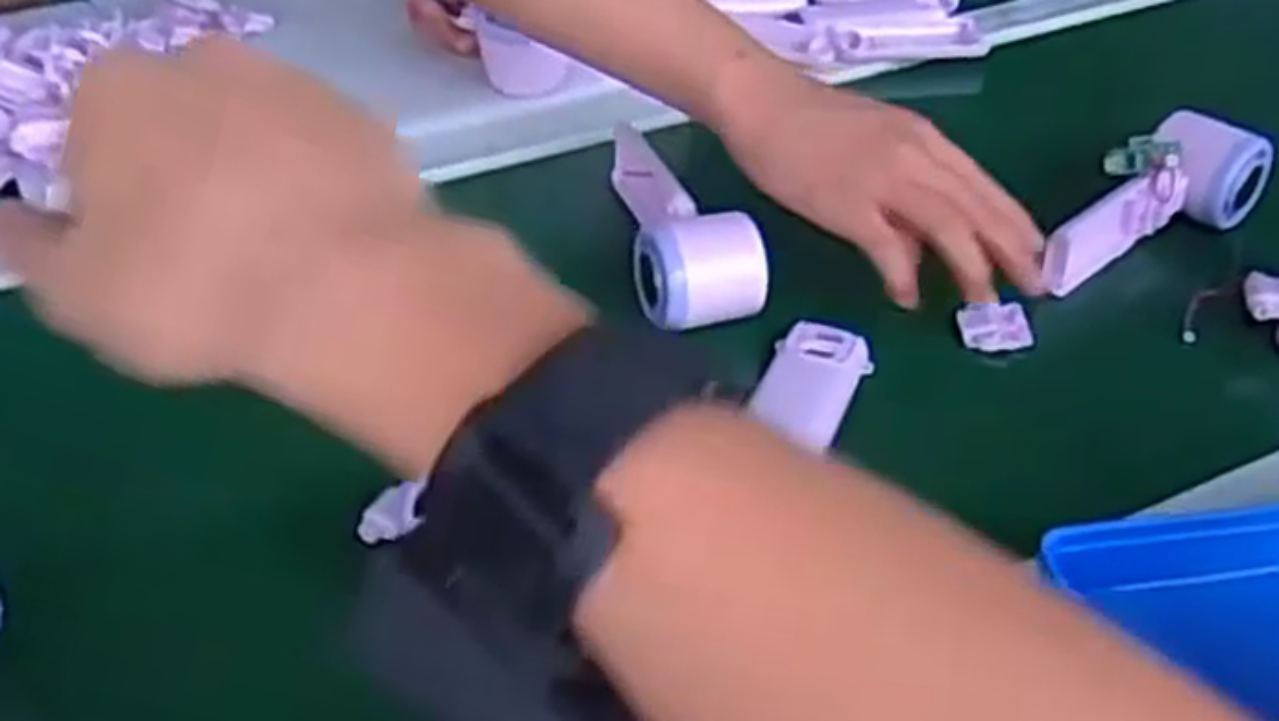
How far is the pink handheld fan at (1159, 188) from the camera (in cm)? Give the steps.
Endpoints: (1045, 243), (1274, 149)
Real size ≈ 13.8 cm
Apparent size = sqrt((1274 - 1045)^2 + (243 - 149)^2) = 248 px
Focal length ≈ 1290 px
Distance from the camera = focal length * real size / apparent size = 1290 * 13.8 / 248 = 71.8 cm
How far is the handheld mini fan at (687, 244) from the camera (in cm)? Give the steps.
Endpoints: (630, 125), (677, 331)
Real size ≈ 11.5 cm
Apparent size = sqrt((677 - 630)^2 + (331 - 125)^2) = 211 px
Distance from the camera = focal length * real size / apparent size = 1290 * 11.5 / 211 = 70.3 cm
